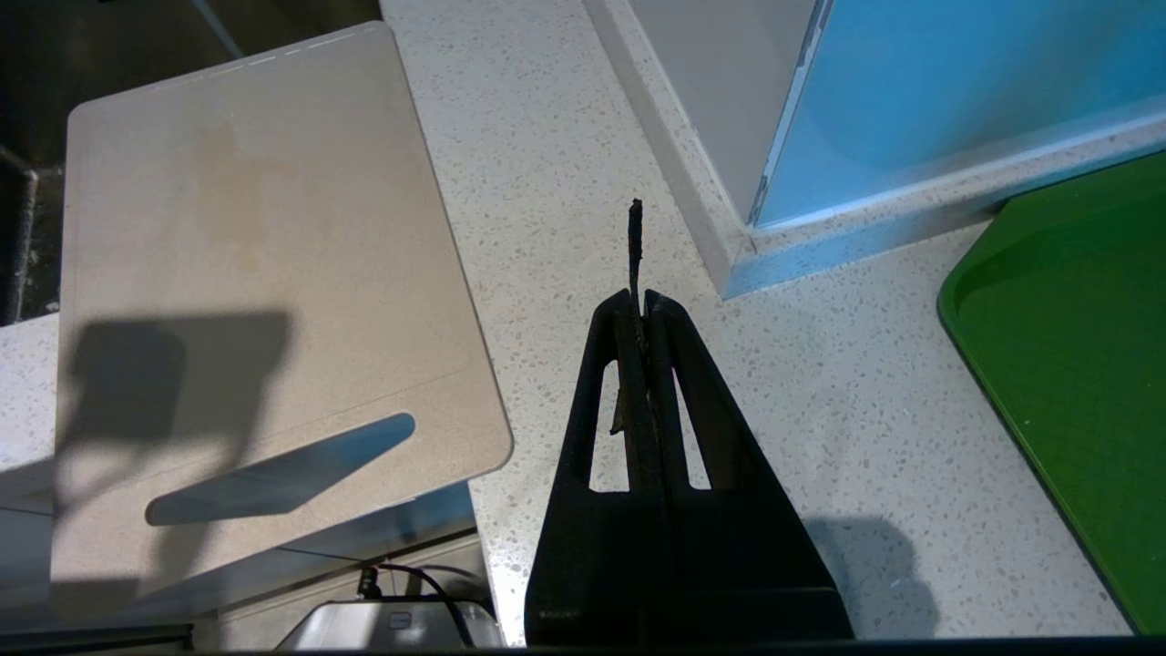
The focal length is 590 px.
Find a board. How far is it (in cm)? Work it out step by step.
Position in the image: (254, 274)
Edge pixels: (57, 368), (456, 249)
Size in pixels = √((456 - 57)² + (368 - 249)²) = 416 px
Physical size ≈ 26.5 cm
Depth = focal length × physical size / size in pixels = 590 × 26.5 / 416 = 37.6 cm
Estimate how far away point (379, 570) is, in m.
1.088
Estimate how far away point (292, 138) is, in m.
0.438
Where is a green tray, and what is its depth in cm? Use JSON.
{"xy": [1075, 346], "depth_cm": 33.7}
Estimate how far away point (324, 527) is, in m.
0.323
